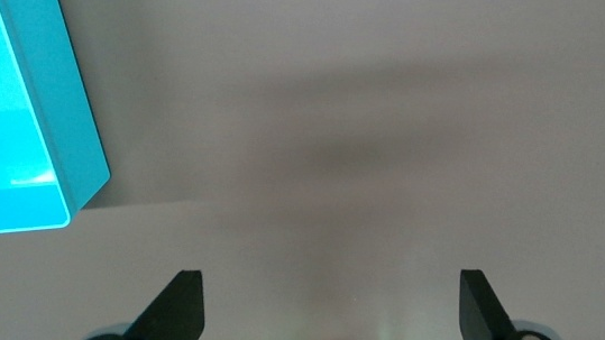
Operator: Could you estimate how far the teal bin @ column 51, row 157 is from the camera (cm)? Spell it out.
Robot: forty-six centimetres
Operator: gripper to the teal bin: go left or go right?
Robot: left
